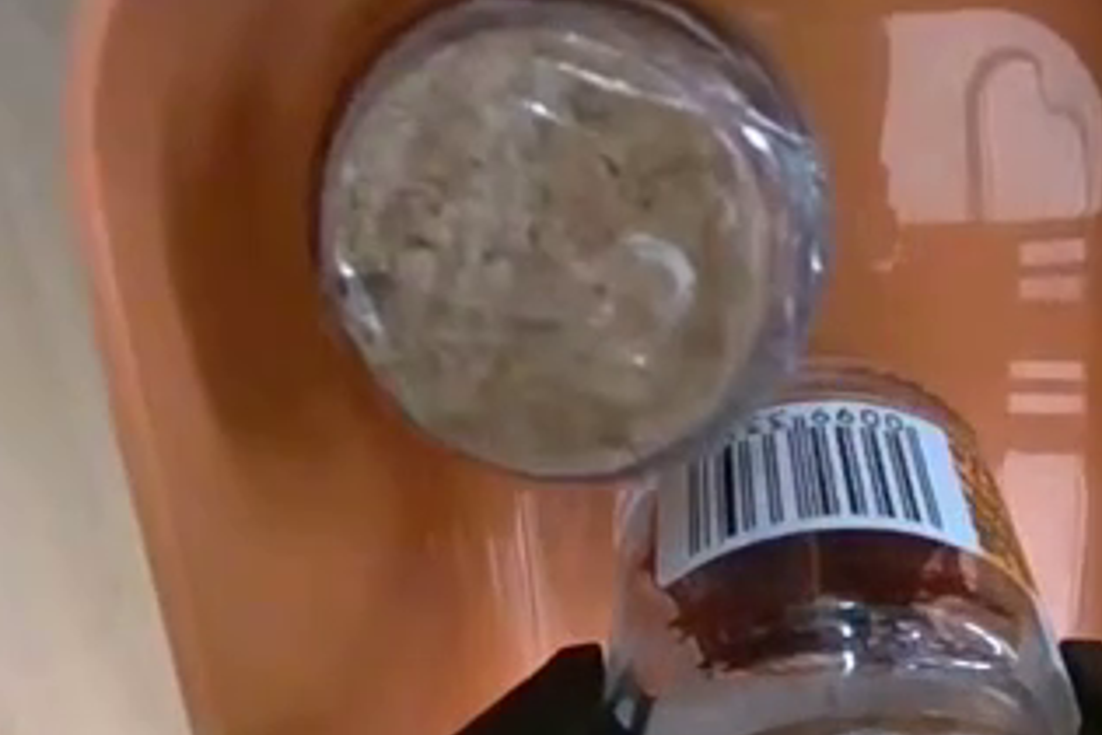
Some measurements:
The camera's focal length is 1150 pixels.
To fit around the matching jar seen at column 568, row 218, the fingers should spread 3.6 centimeters.
The distance between the camera and the matching jar seen at column 568, row 218 comes out to 7.9 centimeters.
The scene depth at the cork-stoppered jar seen at column 823, row 715 is 8.2 centimeters.
The camera sees the orange tray at a depth of 9.6 centimeters.
The estimated distance from the cork-stoppered jar seen at column 823, row 715 to the orange tray seen at column 236, row 505 is 5.2 centimeters.
